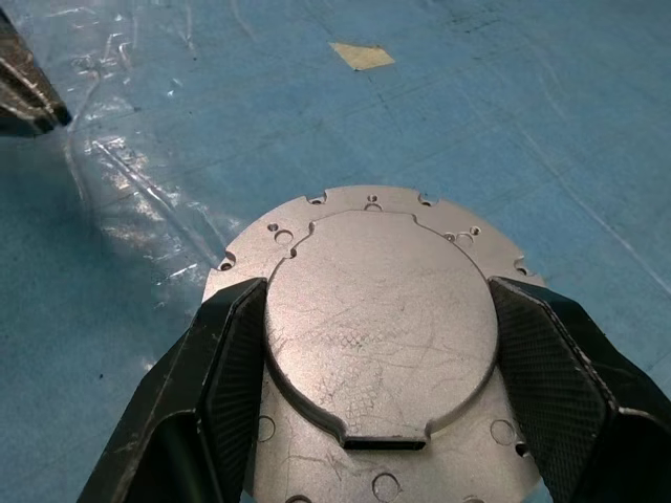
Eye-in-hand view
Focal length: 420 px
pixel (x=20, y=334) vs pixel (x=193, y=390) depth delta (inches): 2.4
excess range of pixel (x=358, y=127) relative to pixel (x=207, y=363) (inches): 4.6
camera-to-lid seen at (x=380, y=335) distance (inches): 3.5
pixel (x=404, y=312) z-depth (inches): 3.6
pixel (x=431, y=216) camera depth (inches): 4.6
